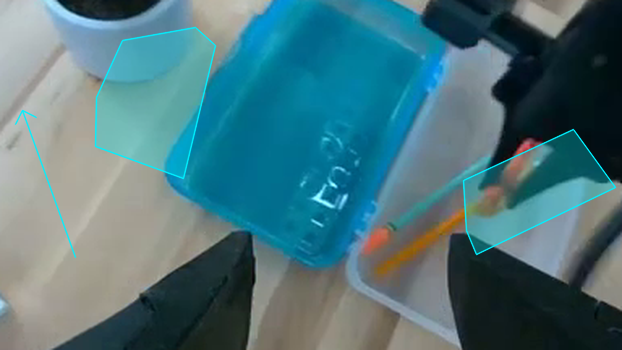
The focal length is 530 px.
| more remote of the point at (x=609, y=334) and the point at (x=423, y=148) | the point at (x=423, y=148) |
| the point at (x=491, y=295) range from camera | 0.086 meters |
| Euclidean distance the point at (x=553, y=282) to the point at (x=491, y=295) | 0.010 meters |
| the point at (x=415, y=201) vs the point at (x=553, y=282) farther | the point at (x=415, y=201) |
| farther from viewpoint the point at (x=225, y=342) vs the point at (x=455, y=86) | the point at (x=455, y=86) |
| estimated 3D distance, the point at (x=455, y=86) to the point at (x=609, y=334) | 0.382 meters |
